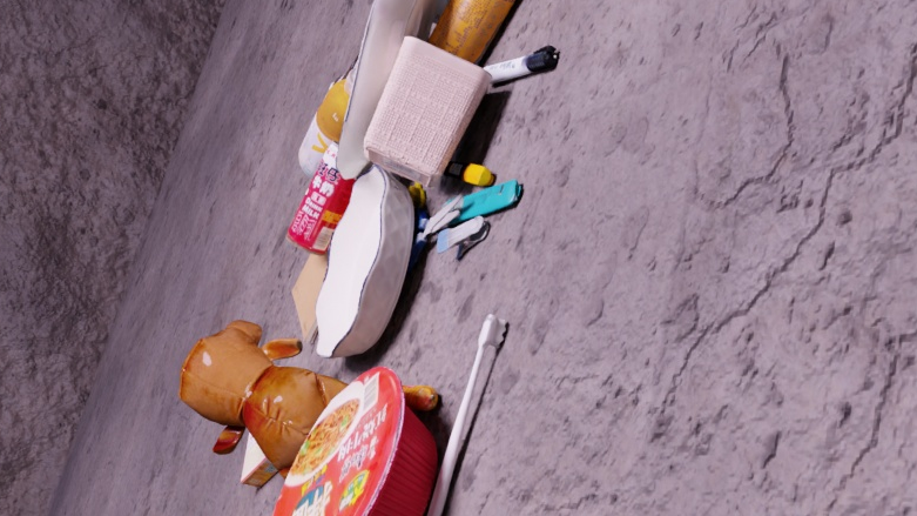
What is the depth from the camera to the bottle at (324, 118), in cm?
133.8
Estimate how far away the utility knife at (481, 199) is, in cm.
97.0
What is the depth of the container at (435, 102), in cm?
102.4
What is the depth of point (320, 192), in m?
1.276
